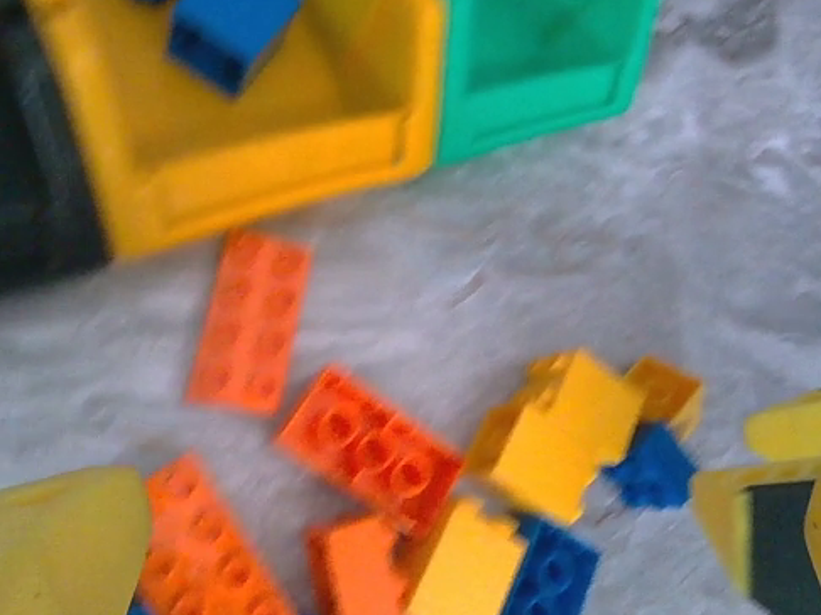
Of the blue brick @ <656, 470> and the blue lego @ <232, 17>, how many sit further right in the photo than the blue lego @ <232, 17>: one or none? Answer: one
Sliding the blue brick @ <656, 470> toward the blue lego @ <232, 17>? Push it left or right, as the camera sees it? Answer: left
